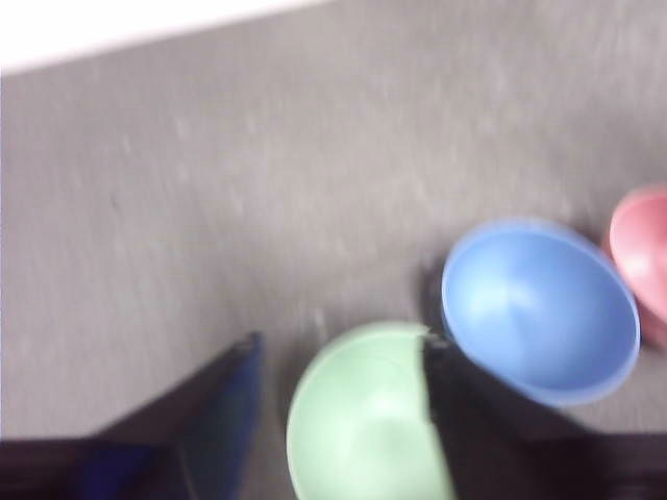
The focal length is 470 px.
> Estimate depth: the green bowl at pixel [366, 418].
about 15.0 inches
> Which one is closer up, the surface at [464, 216] or the surface at [318, 460]?
the surface at [318, 460]
> Please tell me the depth of the blue bowl at pixel [537, 307] as seen from the camera.
about 17.3 inches
> Say whether the surface at [124, 67] sits closer to the lens than the surface at [362, 359] does. Reply YES or NO.
NO
> Which one's nearer, the surface at [77, 253] or the surface at [530, 155]?
the surface at [77, 253]
